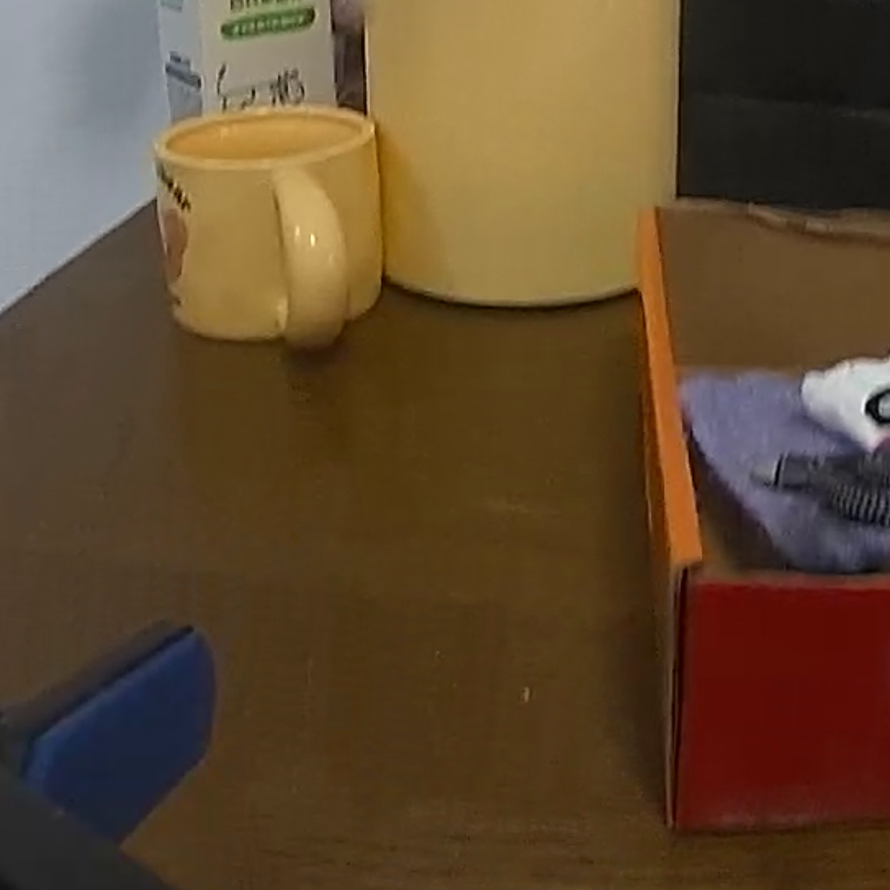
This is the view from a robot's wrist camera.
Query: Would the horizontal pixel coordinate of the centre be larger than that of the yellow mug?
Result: yes
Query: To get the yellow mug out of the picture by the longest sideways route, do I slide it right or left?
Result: right
